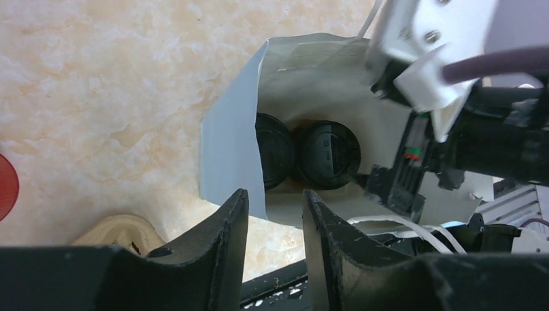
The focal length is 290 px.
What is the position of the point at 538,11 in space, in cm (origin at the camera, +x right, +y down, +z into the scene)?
(57.8, -31.6, 63.8)

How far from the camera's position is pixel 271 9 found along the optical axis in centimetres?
48.5

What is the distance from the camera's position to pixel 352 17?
0.55 meters

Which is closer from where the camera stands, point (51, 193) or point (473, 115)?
point (473, 115)

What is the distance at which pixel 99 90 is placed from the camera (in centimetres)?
38.3

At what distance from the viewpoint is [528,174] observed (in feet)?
0.53

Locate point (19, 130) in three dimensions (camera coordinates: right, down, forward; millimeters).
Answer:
(-306, -30, 348)

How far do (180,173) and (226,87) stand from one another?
145 millimetres

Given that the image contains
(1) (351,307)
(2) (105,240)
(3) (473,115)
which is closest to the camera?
(1) (351,307)

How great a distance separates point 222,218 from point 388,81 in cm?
9.8

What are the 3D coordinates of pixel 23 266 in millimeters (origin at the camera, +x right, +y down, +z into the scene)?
(-28, 12, 32)

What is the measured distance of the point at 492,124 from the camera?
0.548 ft

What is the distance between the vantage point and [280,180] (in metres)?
0.34

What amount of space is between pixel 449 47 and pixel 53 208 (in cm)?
43.0

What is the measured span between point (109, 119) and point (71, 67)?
7.9 centimetres

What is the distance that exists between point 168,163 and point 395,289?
399 mm

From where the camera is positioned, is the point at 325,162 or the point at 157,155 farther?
the point at 157,155

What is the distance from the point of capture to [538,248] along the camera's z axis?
42.8 cm

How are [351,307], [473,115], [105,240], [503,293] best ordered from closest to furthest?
[503,293]
[351,307]
[473,115]
[105,240]

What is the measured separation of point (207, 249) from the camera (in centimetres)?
7.3

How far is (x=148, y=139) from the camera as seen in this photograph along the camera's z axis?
0.40m

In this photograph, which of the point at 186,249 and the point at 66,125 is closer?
the point at 186,249

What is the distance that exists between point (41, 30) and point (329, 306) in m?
0.46
